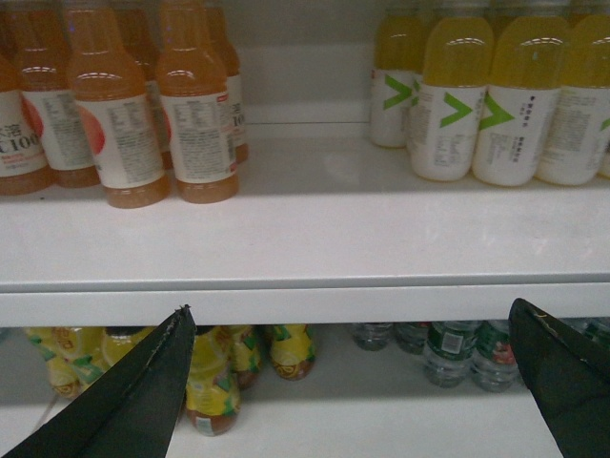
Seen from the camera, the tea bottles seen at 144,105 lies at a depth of 13.7 inches.
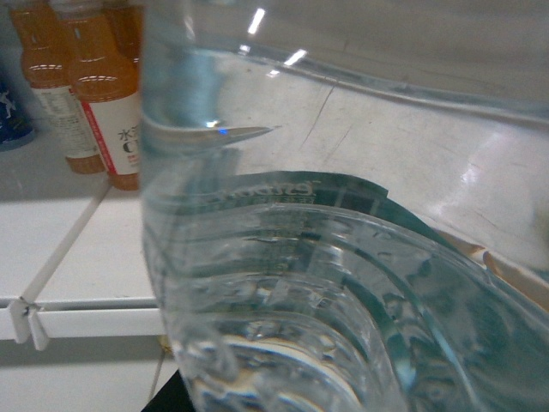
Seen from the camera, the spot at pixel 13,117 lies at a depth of 18.6 inches.
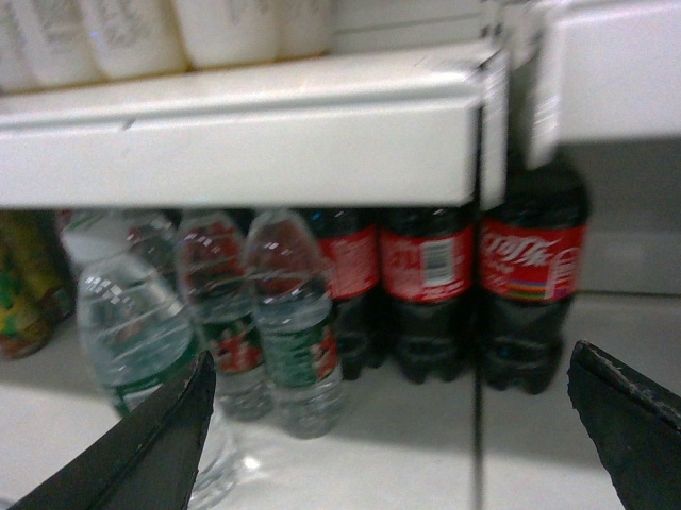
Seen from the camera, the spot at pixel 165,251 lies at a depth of 12.7 inches.
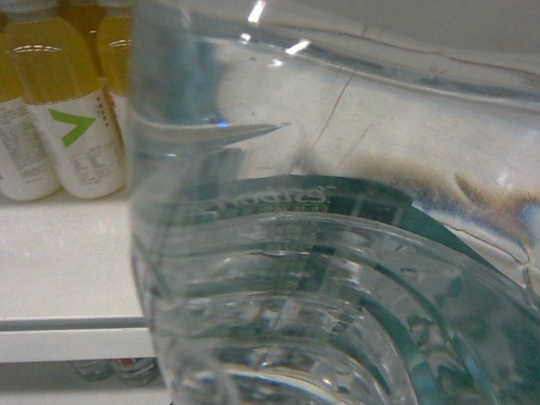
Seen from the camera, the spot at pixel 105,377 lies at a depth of 21.5 inches.
